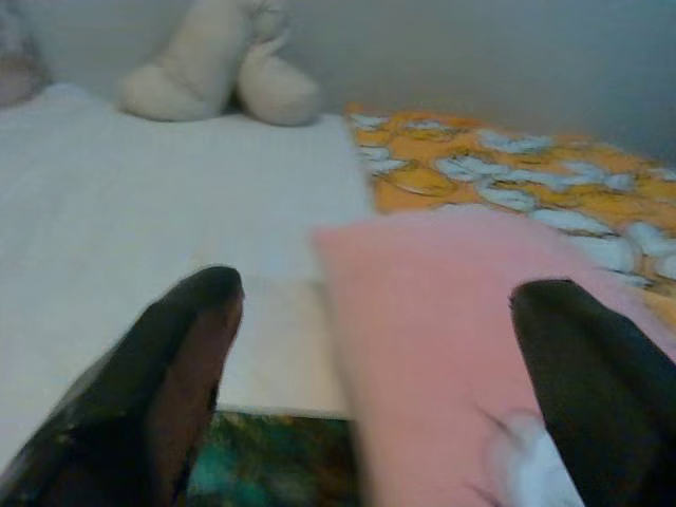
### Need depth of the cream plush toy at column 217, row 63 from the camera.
Around 95.6 centimetres.

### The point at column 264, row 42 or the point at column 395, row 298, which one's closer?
The point at column 395, row 298.

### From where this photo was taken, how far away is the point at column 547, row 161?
Around 97.1 centimetres.

